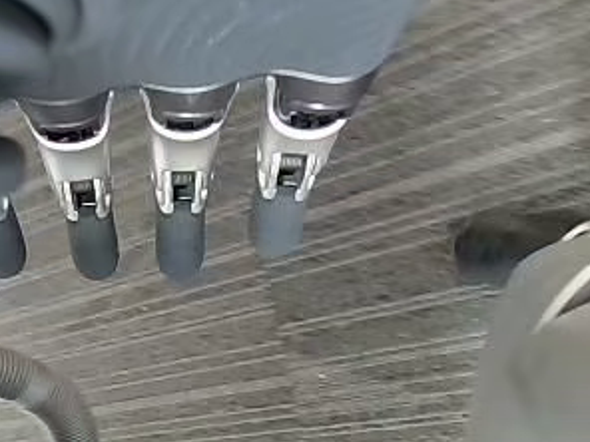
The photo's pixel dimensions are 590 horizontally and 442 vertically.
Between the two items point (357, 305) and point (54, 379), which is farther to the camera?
point (357, 305)

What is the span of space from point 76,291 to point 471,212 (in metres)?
0.416

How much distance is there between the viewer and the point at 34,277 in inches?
28.14

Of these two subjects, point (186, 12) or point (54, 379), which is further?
point (54, 379)

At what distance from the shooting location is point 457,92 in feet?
1.980

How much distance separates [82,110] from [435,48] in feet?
1.720

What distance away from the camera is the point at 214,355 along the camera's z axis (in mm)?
655

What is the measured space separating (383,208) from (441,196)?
48 mm

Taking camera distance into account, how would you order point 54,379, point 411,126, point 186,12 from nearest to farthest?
point 186,12
point 54,379
point 411,126

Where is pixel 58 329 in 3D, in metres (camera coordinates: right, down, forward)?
(-0.277, 0.125, 0.704)

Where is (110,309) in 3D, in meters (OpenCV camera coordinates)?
(-0.206, 0.097, 0.687)

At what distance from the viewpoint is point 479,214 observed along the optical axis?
0.594 m

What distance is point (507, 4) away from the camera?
0.595m

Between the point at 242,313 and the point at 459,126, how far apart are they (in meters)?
0.255

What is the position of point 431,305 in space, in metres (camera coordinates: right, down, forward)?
(0.119, 0.078, 0.604)

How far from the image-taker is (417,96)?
0.610 m

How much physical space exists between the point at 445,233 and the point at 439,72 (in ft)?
0.443

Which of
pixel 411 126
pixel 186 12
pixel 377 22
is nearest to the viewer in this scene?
pixel 186 12

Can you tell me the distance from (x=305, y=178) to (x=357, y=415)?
47.5 cm

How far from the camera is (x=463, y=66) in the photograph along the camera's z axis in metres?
0.601

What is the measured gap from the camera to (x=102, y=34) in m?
0.073

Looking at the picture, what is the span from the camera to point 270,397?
2.097 feet

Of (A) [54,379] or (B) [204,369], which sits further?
(B) [204,369]
